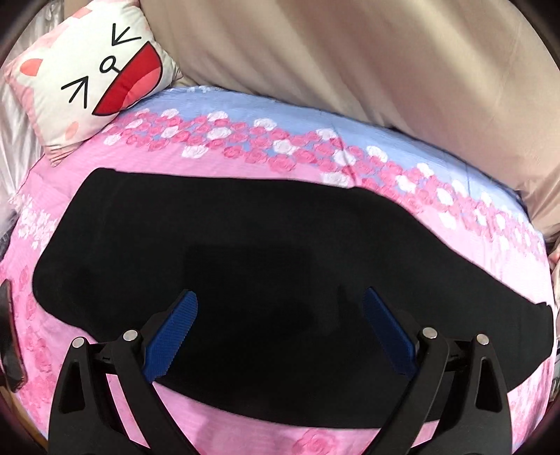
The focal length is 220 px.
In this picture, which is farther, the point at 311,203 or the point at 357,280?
the point at 311,203

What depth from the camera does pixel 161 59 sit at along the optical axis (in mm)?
308

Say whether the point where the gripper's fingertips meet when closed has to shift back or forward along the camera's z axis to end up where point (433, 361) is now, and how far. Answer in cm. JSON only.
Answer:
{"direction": "back", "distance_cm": 8.3}

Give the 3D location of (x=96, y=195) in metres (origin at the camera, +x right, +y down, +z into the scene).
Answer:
(-0.209, -0.038, 0.180)

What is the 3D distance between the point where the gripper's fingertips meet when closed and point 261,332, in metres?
0.041

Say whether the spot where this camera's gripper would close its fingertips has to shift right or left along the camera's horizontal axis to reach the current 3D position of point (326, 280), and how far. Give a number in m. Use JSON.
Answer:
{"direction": "right", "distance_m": 0.038}

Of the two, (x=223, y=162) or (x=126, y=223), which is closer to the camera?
(x=126, y=223)

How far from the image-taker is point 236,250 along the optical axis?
172 mm

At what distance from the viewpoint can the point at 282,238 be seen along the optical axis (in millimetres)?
183

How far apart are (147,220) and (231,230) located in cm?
8.3

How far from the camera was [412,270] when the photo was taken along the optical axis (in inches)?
7.03

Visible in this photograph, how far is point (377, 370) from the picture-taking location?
0.422 feet

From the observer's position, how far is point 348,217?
0.653 feet

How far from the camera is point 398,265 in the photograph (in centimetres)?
18.0

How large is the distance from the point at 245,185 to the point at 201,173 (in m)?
0.078

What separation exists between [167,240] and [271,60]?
340 millimetres

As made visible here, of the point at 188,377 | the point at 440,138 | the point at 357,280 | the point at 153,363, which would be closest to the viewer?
the point at 153,363

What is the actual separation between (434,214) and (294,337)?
0.264 m

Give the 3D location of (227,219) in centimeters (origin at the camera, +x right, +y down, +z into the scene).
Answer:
(-4.5, -0.8, 18.6)

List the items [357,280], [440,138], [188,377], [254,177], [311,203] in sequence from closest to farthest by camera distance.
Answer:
[188,377], [357,280], [311,203], [254,177], [440,138]

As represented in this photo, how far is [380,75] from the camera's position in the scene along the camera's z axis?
247 millimetres

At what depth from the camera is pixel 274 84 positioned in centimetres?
34.6

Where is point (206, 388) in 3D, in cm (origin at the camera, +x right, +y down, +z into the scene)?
(-5.0, 11.0, 11.3)

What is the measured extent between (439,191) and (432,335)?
1.084ft

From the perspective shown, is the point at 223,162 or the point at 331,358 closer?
the point at 331,358

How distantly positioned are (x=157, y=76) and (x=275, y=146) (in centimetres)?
33.8

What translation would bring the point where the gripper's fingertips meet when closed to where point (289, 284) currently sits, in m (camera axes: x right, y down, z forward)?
(0.008, 0.008, 0.032)
